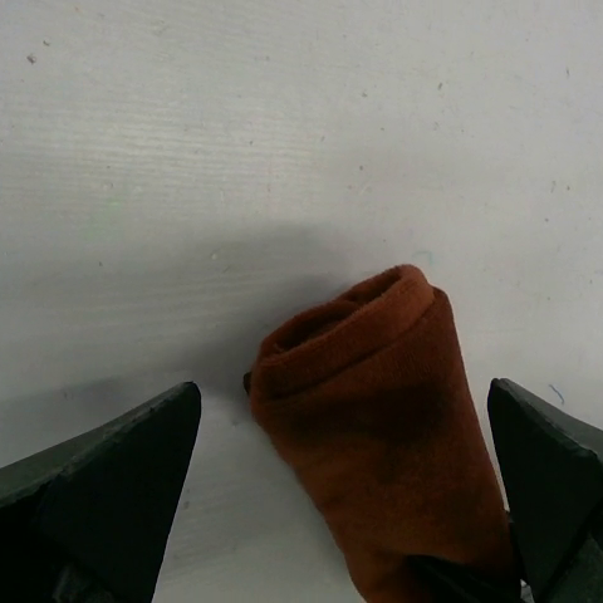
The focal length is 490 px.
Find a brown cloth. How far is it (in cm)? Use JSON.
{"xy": [362, 402], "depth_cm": 16.5}
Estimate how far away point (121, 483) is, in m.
0.098
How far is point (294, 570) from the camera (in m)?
0.222
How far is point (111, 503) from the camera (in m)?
0.094
